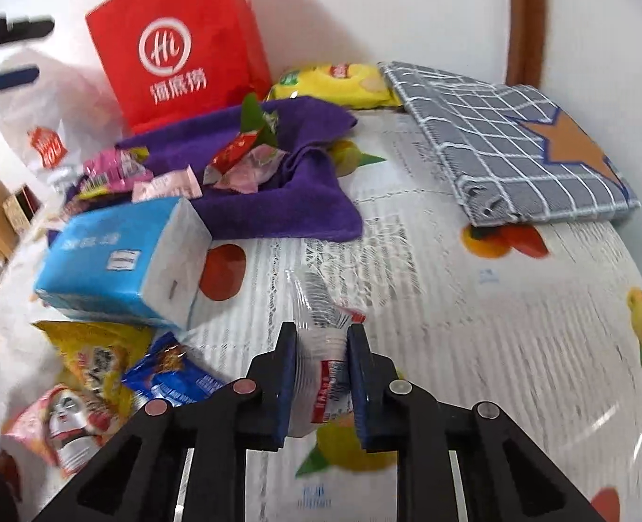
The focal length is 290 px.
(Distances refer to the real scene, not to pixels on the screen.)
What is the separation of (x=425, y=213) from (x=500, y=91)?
0.320 m

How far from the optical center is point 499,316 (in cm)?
15.7

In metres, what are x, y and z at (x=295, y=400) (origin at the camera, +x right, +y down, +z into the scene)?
(-0.010, 0.053, 0.101)

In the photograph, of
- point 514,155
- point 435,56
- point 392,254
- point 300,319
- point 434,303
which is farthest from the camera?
point 435,56

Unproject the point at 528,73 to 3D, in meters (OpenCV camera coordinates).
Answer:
(0.380, -0.342, 0.342)

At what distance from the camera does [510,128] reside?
0.272m

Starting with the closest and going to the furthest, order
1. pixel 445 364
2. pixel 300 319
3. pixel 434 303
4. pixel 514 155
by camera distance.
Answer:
pixel 300 319
pixel 445 364
pixel 434 303
pixel 514 155

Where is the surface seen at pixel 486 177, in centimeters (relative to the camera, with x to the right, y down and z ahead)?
(13.3, -6.6, 19.9)

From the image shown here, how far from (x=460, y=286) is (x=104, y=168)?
15.03 inches

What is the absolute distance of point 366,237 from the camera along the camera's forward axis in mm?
213

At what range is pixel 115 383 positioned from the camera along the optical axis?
145 millimetres

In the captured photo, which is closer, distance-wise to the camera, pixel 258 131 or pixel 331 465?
pixel 331 465

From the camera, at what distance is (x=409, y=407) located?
6.9 centimetres

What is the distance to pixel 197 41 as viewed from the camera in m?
0.260

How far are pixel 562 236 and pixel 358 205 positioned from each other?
18.7cm

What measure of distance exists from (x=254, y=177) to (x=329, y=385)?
19.1cm

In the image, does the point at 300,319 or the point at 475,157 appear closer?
the point at 300,319

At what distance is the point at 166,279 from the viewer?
0.164m

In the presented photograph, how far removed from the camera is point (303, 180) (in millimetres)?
210

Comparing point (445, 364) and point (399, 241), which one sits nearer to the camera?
point (445, 364)

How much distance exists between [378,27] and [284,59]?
16.6 cm

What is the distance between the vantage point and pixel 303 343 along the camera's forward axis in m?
0.108

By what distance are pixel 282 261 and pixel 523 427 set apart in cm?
19.5
